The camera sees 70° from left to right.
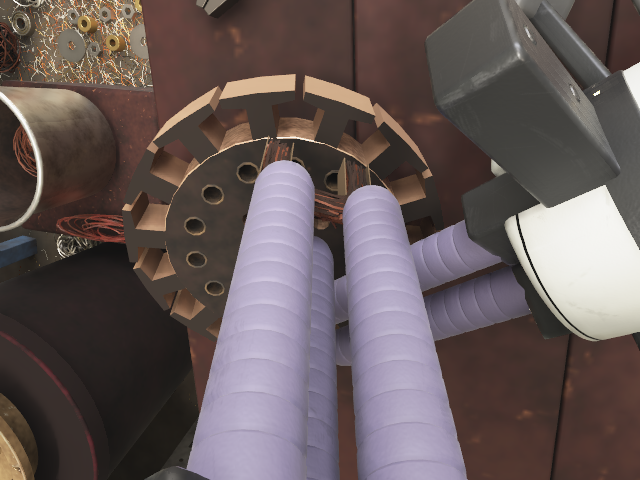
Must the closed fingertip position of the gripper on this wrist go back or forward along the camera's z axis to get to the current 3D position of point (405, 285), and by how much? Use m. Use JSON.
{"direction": "back", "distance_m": 0.044}

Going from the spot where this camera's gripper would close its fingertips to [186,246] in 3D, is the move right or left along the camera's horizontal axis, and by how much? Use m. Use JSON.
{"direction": "left", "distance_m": 0.059}

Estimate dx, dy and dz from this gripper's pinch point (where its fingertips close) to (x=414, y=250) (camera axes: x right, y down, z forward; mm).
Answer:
(32, 14, 15)

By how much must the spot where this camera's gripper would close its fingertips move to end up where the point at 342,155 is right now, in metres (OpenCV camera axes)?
(0.008, -0.023, 0.037)

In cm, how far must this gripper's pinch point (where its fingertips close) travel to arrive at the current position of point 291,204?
3.4

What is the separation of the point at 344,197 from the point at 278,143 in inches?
1.23

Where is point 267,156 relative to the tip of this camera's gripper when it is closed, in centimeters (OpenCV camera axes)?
(-1.6, -1.6, -0.1)

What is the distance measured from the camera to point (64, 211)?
58.3cm

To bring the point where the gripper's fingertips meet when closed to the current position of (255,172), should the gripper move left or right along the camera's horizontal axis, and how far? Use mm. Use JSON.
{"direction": "left", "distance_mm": 27}

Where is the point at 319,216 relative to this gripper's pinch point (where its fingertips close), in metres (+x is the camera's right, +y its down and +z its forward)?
(-0.001, 0.003, -0.008)

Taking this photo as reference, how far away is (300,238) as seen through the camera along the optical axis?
9.9 cm

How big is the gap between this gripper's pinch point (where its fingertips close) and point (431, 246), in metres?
0.040

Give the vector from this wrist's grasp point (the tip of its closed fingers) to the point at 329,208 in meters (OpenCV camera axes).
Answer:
(0.002, 0.001, -0.009)

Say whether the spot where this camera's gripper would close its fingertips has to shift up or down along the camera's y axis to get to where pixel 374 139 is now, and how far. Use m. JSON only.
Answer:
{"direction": "up", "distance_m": 0.032}

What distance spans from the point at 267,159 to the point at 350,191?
0.089ft

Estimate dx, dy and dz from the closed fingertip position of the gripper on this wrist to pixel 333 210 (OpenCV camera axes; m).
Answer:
(0.004, 0.001, -0.008)

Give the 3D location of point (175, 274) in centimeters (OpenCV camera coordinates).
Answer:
(-6.7, 1.6, 21.0)

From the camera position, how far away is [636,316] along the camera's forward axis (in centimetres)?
11.2

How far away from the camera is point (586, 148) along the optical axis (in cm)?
9.4

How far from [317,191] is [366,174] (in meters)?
0.027
